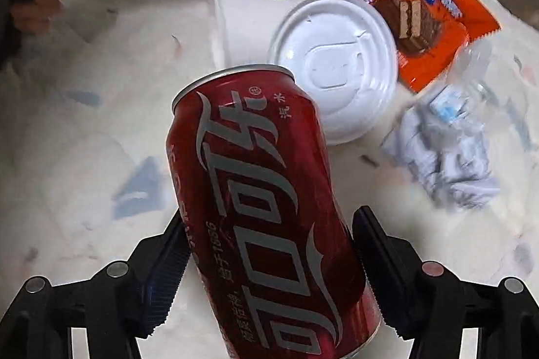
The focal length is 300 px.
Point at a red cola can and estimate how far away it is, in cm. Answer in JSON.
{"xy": [264, 223], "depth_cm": 8.2}
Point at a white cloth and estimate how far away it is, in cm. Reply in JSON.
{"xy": [53, 145], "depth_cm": 16.5}
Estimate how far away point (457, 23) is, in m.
0.150
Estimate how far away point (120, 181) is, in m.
0.151
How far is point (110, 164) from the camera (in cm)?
15.7
